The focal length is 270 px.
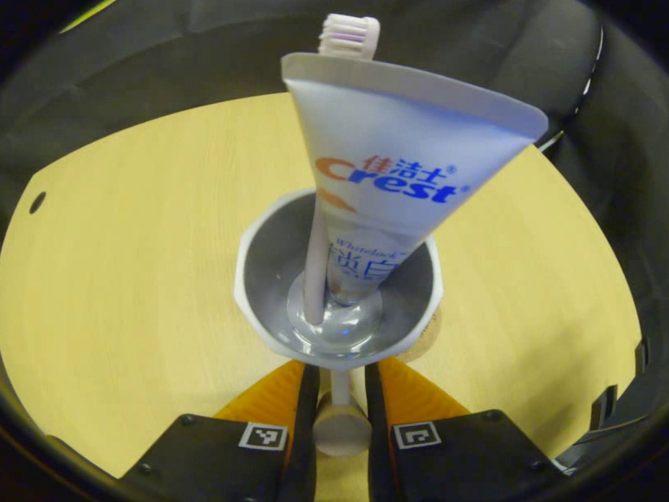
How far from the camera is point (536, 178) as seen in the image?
1.127ft

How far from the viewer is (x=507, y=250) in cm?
26.3

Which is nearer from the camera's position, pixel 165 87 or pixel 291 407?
pixel 291 407

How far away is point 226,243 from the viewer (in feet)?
0.798

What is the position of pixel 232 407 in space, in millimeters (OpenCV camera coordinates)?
(-43, 74, 85)

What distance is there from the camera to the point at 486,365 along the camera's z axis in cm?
19.6

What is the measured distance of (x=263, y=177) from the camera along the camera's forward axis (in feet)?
0.951

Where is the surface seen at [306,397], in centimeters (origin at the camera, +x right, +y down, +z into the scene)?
(-1.3, 7.3, 9.8)

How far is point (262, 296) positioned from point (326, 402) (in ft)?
0.207

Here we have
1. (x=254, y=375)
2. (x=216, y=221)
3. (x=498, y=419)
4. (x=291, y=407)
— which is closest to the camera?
(x=498, y=419)

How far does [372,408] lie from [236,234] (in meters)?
0.217

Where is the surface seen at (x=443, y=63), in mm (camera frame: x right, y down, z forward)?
(223, -444, 373)

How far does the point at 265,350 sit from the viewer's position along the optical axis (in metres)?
0.194

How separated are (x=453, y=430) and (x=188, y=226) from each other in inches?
11.45

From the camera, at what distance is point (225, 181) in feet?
0.936

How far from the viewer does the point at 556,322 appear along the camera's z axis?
21.7cm

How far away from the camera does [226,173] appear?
0.954ft

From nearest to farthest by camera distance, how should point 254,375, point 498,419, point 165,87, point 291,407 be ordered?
1. point 498,419
2. point 291,407
3. point 254,375
4. point 165,87

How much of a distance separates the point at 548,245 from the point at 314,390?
356 mm

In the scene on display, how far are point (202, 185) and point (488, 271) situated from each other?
0.348 metres

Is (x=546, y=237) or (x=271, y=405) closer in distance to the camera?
(x=271, y=405)

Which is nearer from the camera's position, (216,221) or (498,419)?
(498,419)

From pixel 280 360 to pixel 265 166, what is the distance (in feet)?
0.812
